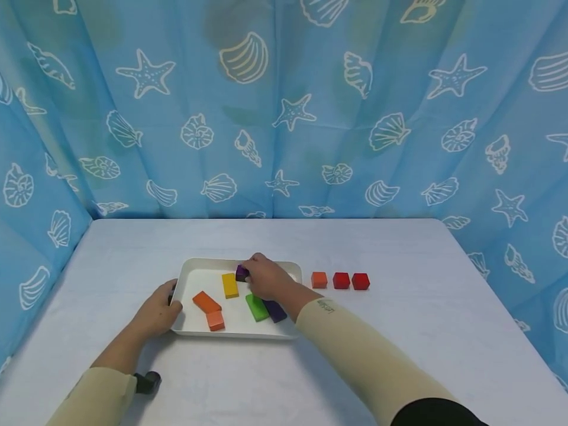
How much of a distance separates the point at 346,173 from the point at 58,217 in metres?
0.682

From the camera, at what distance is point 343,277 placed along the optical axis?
2.250 feet

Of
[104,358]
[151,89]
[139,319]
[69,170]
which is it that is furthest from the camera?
[69,170]

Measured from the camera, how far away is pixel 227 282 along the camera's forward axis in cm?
64.9

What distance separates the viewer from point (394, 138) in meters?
0.712

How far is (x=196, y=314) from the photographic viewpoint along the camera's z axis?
1.923 feet

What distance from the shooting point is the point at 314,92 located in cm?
60.9

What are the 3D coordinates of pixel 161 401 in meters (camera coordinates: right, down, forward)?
(-0.206, 0.351, 0.477)

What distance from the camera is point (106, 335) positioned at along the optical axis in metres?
0.568

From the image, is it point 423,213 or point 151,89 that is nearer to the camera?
point 151,89

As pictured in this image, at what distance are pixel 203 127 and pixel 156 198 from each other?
0.878 ft

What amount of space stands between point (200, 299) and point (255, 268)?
148mm

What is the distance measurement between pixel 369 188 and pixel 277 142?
0.971 ft

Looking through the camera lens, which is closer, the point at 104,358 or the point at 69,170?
the point at 104,358

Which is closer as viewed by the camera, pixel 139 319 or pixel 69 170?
pixel 139 319

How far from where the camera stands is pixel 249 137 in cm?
66.5

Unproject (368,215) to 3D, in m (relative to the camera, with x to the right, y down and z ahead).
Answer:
(0.241, 0.007, 0.870)

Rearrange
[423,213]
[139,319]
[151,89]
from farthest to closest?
1. [423,213]
2. [151,89]
3. [139,319]

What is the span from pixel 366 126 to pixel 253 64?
284 mm

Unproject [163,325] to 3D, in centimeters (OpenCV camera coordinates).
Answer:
(-21.8, 22.5, 51.2)

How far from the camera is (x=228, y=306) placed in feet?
2.006

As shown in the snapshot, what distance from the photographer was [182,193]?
0.753m

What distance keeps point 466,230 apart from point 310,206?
47.5 cm
